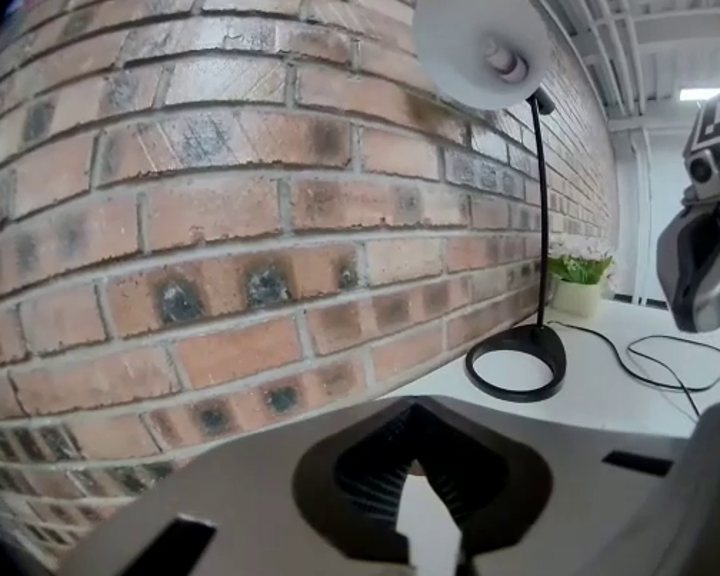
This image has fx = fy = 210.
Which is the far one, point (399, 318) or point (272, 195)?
point (399, 318)
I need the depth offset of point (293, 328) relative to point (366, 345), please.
-35mm
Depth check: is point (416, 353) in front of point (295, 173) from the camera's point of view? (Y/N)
N
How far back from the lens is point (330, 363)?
224mm
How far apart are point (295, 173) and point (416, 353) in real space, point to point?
247mm
